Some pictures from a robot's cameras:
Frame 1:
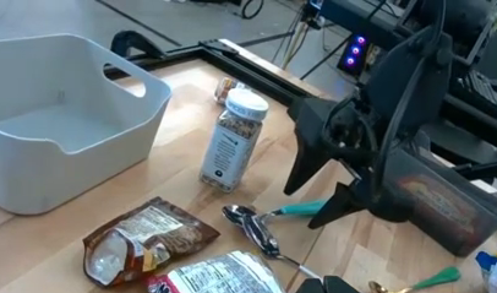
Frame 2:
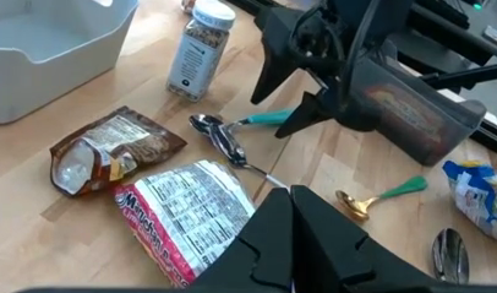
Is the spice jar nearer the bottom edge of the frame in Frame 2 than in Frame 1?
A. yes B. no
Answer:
B
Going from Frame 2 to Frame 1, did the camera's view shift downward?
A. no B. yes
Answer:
A
